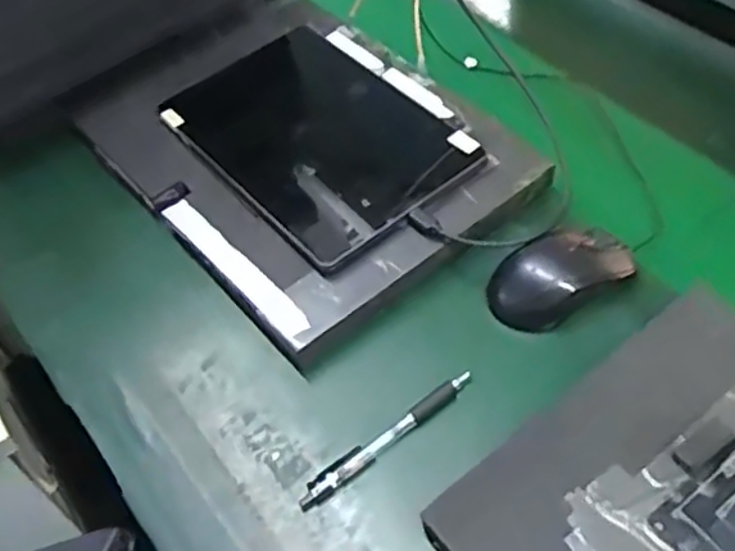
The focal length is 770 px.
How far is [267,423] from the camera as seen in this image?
0.520m

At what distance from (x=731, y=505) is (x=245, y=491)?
29.2 centimetres

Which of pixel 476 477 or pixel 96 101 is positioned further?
pixel 96 101

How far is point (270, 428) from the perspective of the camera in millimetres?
517

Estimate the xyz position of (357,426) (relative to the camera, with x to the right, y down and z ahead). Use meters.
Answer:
(-0.007, 0.099, 0.508)

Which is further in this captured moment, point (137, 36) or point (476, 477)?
point (137, 36)

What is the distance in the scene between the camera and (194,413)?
532 millimetres

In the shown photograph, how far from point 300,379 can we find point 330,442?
0.180 ft

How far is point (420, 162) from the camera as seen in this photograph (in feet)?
2.056

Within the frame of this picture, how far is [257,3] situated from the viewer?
0.751 metres

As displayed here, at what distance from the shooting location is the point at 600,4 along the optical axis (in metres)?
0.895

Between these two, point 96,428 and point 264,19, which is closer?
point 96,428

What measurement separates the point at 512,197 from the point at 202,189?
0.809 ft

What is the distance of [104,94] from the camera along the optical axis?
0.704 meters

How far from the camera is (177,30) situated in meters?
0.709

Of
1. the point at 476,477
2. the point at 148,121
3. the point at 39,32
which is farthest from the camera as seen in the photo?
the point at 148,121

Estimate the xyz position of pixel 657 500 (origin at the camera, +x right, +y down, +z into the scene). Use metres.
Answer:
(0.167, 0.130, 0.438)

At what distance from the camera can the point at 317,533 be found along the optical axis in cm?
47.3

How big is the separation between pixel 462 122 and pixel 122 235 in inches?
11.59

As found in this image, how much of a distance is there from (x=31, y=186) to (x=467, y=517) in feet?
1.579

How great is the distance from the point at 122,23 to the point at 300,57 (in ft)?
0.509

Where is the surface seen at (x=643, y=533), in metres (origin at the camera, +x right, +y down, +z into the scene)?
(0.155, 0.145, 0.429)

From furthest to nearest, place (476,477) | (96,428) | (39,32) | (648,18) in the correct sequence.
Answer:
(648,18), (39,32), (96,428), (476,477)
